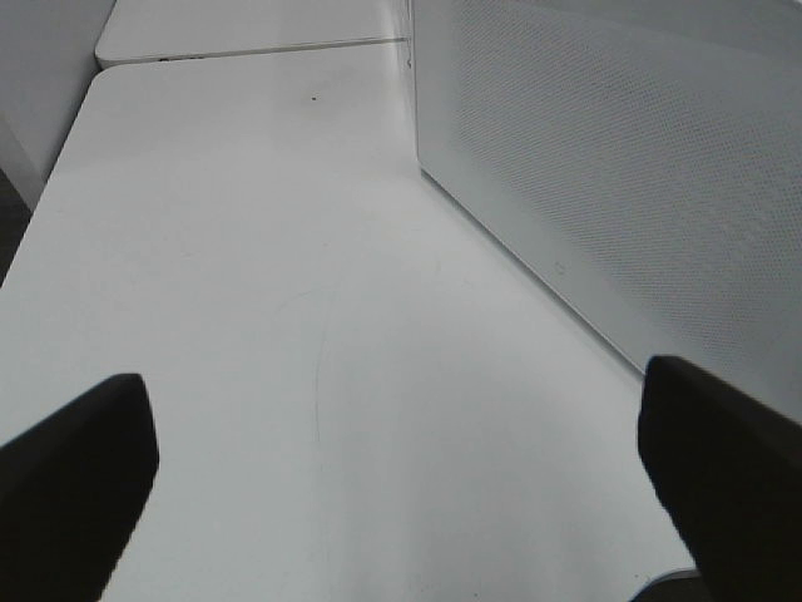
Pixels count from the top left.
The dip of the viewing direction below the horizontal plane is 52 deg.
